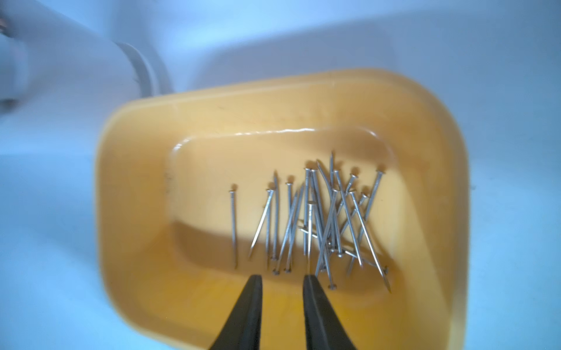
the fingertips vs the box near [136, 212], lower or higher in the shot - Lower
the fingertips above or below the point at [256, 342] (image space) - Above
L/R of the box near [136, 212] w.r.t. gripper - Left
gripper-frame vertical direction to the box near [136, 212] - Down
